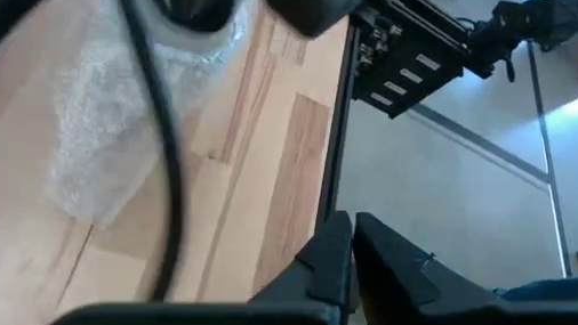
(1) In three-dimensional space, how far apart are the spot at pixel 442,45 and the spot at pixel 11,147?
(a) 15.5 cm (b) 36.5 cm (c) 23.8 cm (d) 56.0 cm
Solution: d
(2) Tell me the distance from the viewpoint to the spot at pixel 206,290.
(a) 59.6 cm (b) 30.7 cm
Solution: b
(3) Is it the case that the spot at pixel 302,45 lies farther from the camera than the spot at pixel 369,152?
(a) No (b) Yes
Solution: a
